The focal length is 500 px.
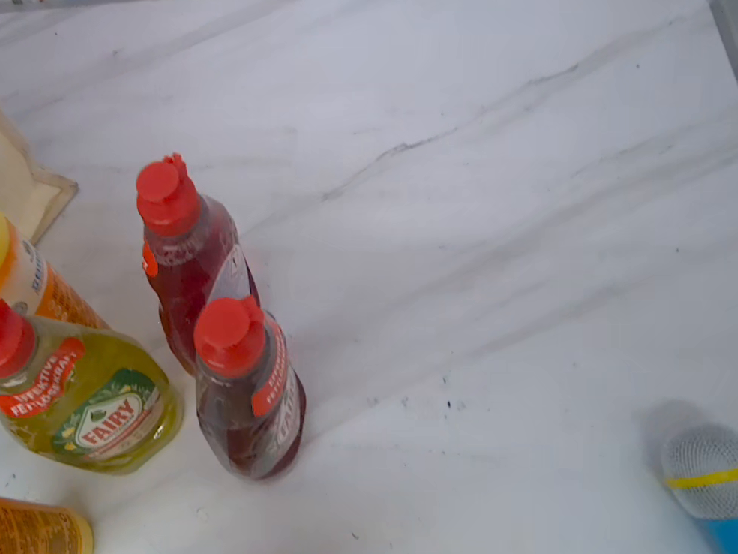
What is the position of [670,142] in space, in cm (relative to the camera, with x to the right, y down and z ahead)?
(24.6, -10.3, 51.1)

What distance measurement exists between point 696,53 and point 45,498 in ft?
2.211

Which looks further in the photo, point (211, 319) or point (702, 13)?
point (702, 13)

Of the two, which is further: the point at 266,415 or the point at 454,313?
the point at 454,313

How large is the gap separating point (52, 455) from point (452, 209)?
36.3 cm

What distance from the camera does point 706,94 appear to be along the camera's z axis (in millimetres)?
536

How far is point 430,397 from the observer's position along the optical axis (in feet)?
1.299

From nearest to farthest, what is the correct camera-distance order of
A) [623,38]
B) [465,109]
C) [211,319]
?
[211,319] < [465,109] < [623,38]

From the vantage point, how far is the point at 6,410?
214 mm

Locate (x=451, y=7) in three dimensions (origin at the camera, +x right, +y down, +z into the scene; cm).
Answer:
(7.5, -25.4, 57.4)

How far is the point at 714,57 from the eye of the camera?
0.555m

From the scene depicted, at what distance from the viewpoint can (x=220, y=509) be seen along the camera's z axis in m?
0.346

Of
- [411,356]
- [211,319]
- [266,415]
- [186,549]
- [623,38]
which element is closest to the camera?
[211,319]

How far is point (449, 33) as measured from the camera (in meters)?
0.558

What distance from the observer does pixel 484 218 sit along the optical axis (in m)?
0.467

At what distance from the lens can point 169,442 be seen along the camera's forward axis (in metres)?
0.357

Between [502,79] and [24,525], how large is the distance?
52.5 centimetres

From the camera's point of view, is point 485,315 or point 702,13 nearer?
point 485,315

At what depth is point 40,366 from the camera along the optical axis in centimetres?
21.0

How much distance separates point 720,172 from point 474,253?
0.211 metres

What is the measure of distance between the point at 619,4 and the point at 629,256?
26.3cm

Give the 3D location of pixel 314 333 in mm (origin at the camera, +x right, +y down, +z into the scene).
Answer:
(-47, 44, 410)

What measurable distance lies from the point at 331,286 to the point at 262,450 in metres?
0.188
